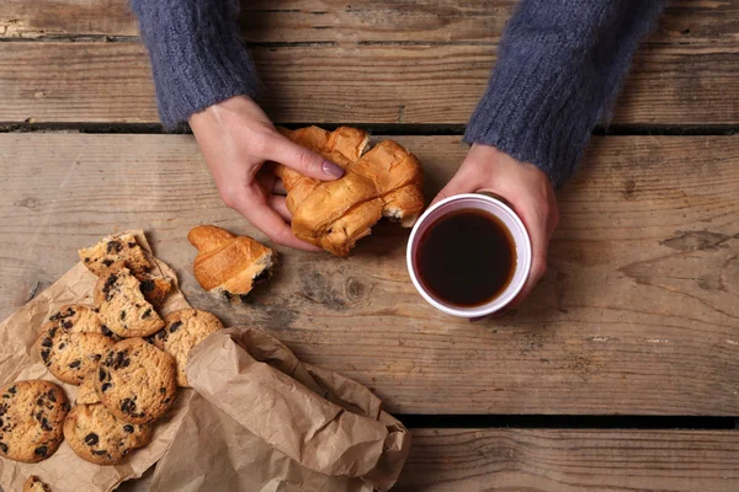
Q1. What's the grasp width for the croissant at (x=352, y=191) (inches)? No need to be exact. Format: JSON
A1. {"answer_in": 4}

Q2. open gripper how much for the croissant crumb at (x=229, y=262) (inches)? No need to be exact. Format: JSON
A2. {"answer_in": 3}

Q3. Measure the width of the white paper cup at (x=505, y=220) from the image. I need it in inches. No need to be exact. Format: JSON
A3. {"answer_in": 3}

